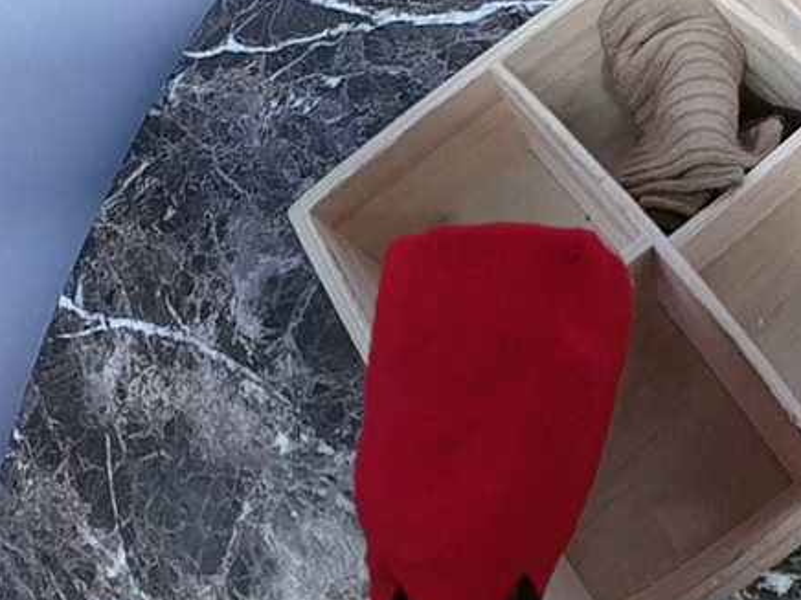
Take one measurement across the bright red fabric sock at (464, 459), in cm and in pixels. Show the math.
Physical span ≈ 3.5 cm
Opposite edges: (360, 445), (593, 478)
Apparent span = √((593 − 360)² + (478 − 445)²) = 235 px
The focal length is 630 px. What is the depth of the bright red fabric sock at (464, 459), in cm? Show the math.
Distance = focal length × physical span / apparent span = 630 × 3.5 / 235 = 9.4 cm
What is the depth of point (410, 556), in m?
0.080
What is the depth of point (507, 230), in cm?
9.2
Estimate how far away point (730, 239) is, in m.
0.183
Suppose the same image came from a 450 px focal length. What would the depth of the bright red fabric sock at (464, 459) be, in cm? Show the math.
Distance = focal length × physical span / apparent span = 450 × 3.5 / 235 = 6.7 cm
